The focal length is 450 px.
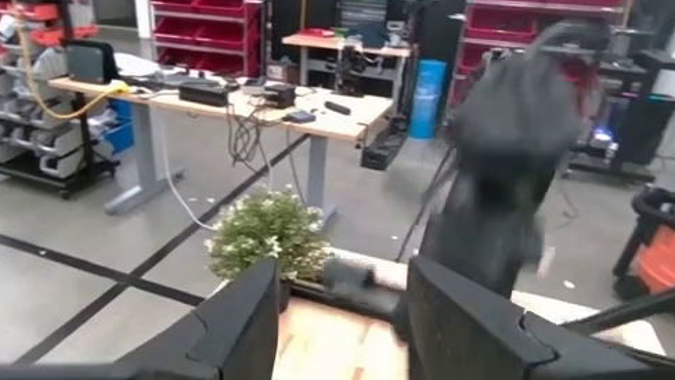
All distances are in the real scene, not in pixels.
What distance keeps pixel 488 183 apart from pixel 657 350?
2.363 ft

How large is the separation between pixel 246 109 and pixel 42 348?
135.0 cm

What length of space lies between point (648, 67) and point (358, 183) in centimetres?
240.2

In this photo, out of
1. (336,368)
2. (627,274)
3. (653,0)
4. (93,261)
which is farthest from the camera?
(653,0)

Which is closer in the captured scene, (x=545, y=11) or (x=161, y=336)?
(x=161, y=336)

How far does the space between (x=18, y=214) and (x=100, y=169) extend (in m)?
0.643

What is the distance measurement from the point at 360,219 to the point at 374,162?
826mm

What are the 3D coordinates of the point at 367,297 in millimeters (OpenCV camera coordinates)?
(20, 76, 314)

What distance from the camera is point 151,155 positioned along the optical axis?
2899 mm

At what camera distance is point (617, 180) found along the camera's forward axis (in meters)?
4.024

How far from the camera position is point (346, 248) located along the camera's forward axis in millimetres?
2616

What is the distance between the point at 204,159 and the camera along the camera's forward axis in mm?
3605

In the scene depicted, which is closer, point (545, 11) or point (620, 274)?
point (620, 274)

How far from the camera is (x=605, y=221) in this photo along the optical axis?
3.275 metres

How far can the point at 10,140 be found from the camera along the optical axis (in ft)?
9.047

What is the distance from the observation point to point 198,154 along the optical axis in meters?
3.681

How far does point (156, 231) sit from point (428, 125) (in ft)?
9.729

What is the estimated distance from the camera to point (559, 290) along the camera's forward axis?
2460 millimetres

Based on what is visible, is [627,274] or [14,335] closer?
[14,335]

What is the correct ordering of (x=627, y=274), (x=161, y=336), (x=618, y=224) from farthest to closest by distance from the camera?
(x=618, y=224) > (x=627, y=274) > (x=161, y=336)

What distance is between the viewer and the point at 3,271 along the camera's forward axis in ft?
6.886

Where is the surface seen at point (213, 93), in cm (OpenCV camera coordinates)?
(-61.8, -48.0, 219.6)

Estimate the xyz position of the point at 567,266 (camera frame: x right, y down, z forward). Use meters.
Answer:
(1.341, 0.447, 2.698)
